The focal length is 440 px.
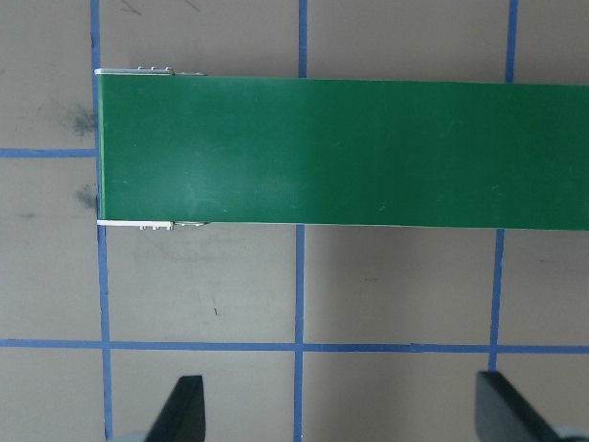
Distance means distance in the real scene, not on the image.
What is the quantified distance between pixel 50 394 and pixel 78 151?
309mm

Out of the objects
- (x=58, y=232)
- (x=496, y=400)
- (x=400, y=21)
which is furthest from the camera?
(x=58, y=232)

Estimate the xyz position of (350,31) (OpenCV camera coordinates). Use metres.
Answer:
(0.065, -0.221, 0.516)

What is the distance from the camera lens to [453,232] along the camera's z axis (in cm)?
53.4

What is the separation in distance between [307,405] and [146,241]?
0.941ft

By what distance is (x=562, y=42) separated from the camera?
509 millimetres

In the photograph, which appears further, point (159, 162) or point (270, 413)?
point (270, 413)

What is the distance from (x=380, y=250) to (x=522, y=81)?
10.22 inches

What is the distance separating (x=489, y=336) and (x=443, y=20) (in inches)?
15.12

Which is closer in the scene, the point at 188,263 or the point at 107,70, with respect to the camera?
the point at 107,70

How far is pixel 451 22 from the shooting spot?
0.511 m

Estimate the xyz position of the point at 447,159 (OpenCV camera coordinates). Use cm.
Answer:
(16.0, -6.4, 46.2)

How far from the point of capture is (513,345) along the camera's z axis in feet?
1.788

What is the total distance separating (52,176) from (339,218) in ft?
1.152

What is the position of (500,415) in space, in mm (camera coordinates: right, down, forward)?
(59, 56, 125)

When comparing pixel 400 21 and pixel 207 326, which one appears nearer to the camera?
pixel 400 21

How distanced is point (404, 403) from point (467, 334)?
0.382ft

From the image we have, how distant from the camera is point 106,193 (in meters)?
0.470

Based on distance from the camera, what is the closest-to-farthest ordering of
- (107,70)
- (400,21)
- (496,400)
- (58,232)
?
1. (496,400)
2. (107,70)
3. (400,21)
4. (58,232)

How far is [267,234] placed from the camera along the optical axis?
1.774 feet

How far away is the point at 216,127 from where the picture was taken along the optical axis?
0.463 m

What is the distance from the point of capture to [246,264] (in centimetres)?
54.5

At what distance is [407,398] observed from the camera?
1.822 feet
